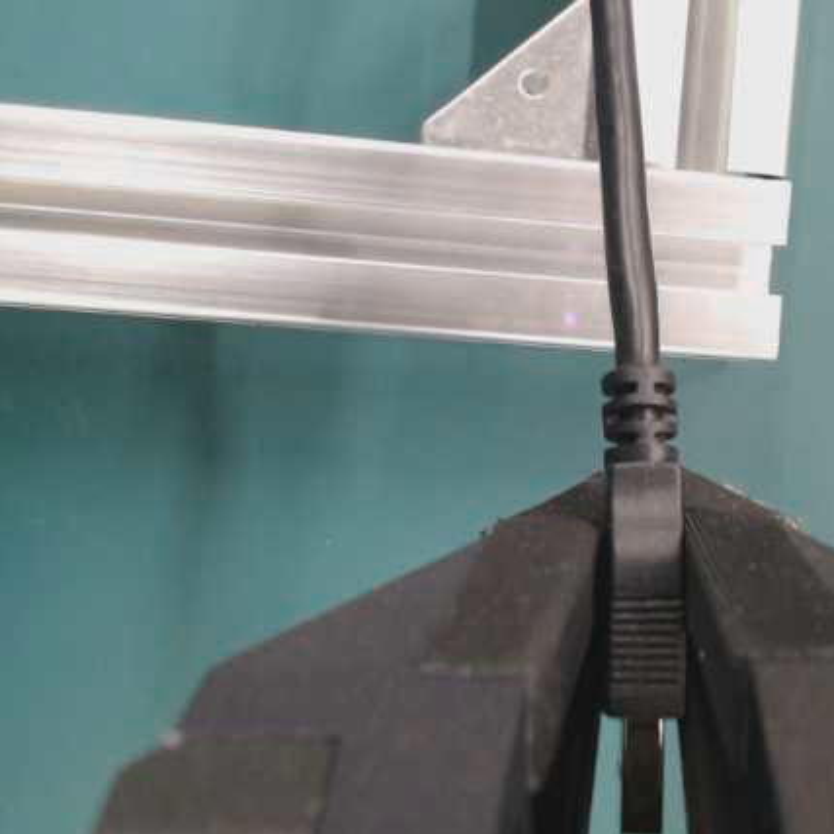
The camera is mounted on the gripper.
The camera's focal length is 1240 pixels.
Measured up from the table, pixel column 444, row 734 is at 0.162 m.
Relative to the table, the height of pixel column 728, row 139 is 0.027 m.
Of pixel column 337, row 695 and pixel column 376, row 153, pixel column 376, row 153 is lower.
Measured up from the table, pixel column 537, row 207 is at 0.026 m.
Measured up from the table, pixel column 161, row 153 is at 0.027 m.
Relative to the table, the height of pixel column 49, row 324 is 0.000 m.
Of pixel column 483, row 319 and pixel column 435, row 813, pixel column 483, row 319 is lower.
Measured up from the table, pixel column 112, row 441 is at 0.000 m.
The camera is 0.224 m above the table.
